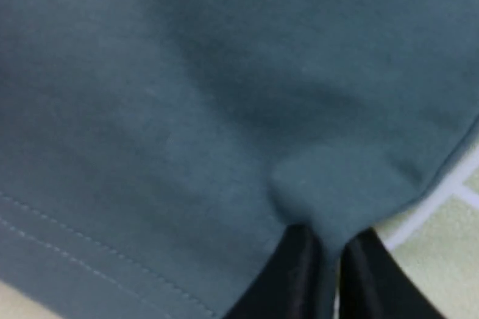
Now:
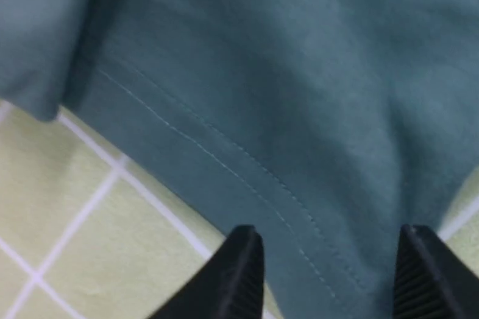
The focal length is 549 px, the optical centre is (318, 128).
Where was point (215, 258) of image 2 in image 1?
on the gripper
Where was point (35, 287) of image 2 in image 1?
out of view
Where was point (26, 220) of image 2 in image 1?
out of view
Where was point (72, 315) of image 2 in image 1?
out of view
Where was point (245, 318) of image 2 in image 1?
on the gripper
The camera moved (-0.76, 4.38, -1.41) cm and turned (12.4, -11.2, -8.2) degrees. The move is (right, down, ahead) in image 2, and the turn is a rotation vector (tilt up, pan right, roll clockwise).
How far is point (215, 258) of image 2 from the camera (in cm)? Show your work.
Same point in image 1: it moves with the camera, so can't triangulate
Depth by eye ~ 9.8 cm
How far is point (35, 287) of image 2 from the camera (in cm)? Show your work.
Same point in image 1: out of view, so can't triangulate
Depth by eye ~ 17.0 cm
